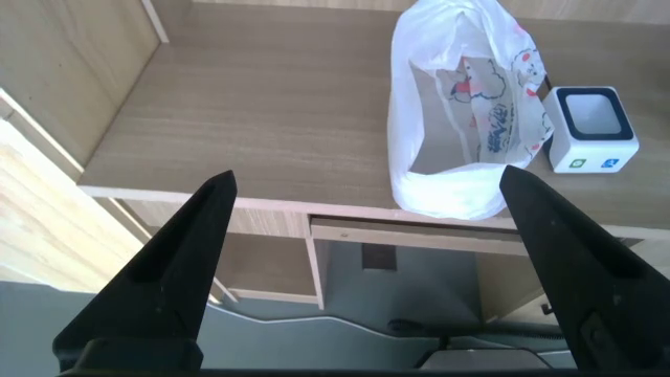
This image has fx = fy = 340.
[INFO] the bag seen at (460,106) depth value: 21.2 inches
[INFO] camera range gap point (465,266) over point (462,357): 9.0 inches
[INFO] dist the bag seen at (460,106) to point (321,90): 8.7 inches
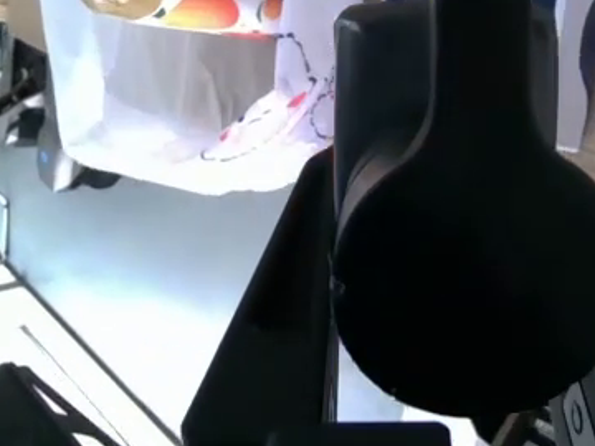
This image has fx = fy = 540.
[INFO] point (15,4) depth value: 28.5 inches
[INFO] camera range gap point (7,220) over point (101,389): 21.4 inches
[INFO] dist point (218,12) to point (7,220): 108.0 inches
